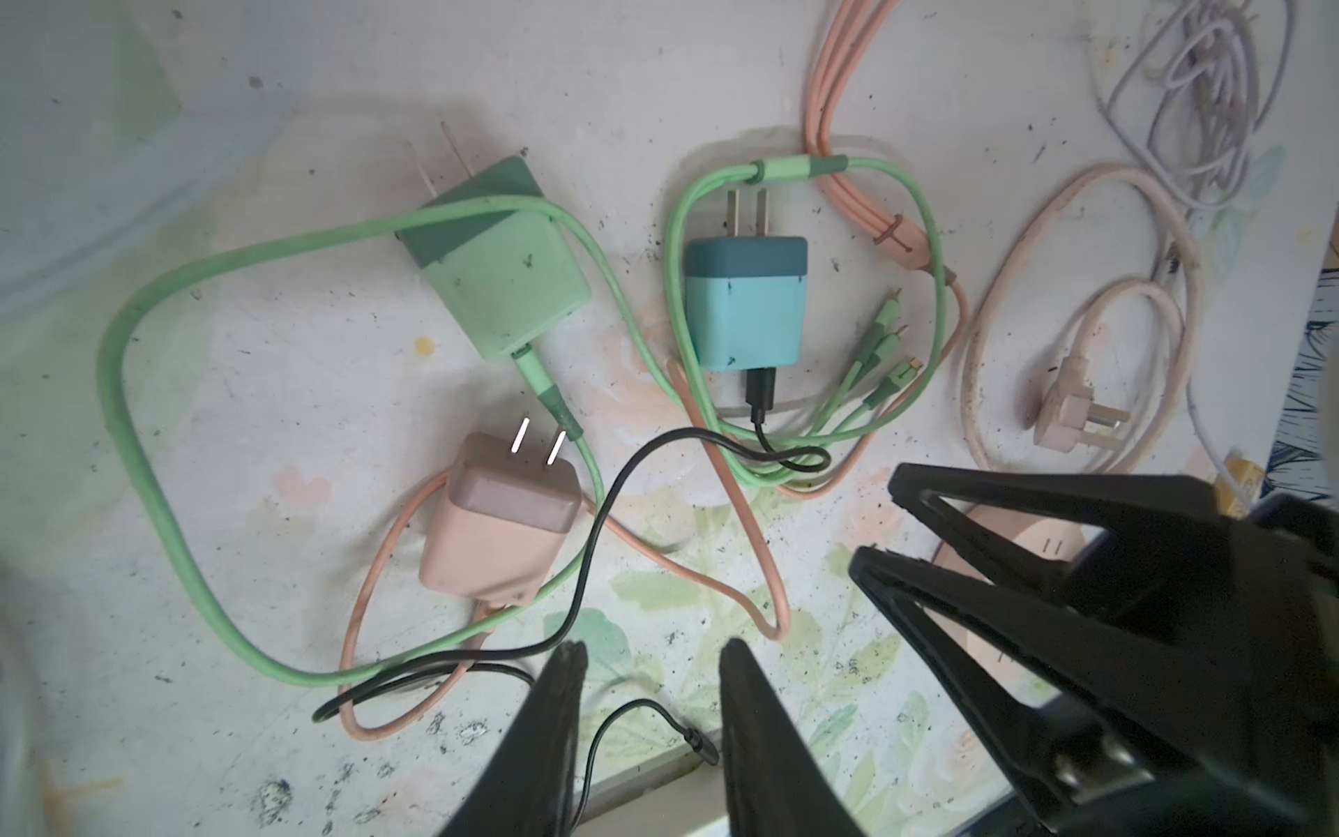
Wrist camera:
Input: Relative to the camera, where is the teal charger? Axes are x forward, y left, z up; units are centimeters.
Output: (16.5, -3.3, 4.2)
Input: Estimate the offset from the camera to the plug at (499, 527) in centimeters, expressed along x forward, y left, z up.
Output: (15.2, 5.0, -3.8)
